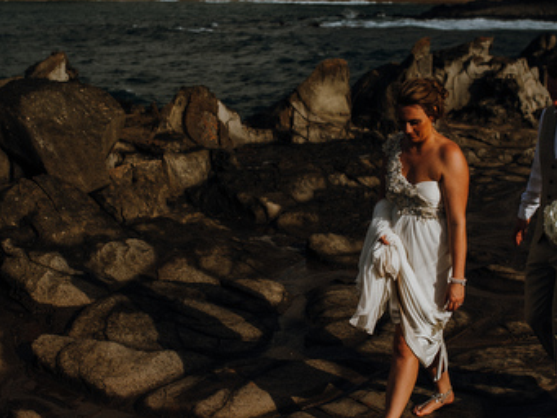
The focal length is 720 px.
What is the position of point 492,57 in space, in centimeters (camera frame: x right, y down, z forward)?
(468, -330, 1546)

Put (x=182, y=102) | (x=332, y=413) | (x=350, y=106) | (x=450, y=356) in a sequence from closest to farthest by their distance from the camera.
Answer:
(x=332, y=413)
(x=450, y=356)
(x=182, y=102)
(x=350, y=106)

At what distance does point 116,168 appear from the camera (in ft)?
26.9

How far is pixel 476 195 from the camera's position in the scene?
9064 mm

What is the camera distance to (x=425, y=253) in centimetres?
387

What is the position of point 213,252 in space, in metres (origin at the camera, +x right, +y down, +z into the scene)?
(-0.63, 0.42, 7.03)

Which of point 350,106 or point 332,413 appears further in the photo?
point 350,106

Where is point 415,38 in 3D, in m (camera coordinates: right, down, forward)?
(9.65, -12.01, 49.86)

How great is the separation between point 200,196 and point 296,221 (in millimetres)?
1322

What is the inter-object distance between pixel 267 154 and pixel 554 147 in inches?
274

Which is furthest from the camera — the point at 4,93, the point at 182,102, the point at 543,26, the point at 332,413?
the point at 543,26

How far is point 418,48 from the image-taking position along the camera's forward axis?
14164 mm

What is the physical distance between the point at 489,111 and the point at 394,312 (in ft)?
33.1

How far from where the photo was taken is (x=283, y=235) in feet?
26.0

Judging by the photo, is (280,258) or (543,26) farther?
(543,26)

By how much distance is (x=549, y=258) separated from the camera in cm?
385

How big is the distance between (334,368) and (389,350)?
20.1 inches

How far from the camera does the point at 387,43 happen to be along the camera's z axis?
149 feet

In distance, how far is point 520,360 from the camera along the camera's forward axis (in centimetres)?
489

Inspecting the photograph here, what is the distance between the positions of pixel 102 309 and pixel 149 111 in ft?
17.9

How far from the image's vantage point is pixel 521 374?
463 centimetres

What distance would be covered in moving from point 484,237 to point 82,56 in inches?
1297

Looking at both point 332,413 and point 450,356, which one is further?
point 450,356
